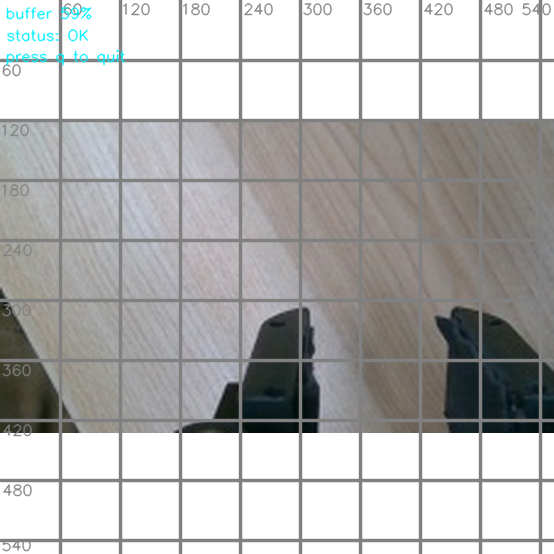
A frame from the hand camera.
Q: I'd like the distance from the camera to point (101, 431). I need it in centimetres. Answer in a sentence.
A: It's roughly 16.1 cm from the lens.
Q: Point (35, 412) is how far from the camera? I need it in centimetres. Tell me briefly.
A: 20.9 cm or so.
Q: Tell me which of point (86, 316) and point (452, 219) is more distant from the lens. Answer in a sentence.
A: Point (86, 316) is the farther one.
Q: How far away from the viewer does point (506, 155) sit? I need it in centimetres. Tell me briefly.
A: Depth: 13.9 cm.
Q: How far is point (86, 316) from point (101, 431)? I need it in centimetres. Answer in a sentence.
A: They're about 3.4 cm apart.
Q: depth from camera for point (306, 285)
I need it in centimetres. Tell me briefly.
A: About 15.0 cm from the camera.
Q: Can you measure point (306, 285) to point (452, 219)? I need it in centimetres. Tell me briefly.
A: approx 4.4 cm
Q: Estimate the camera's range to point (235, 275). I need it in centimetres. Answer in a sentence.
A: Point (235, 275) sits about 15.5 cm away.
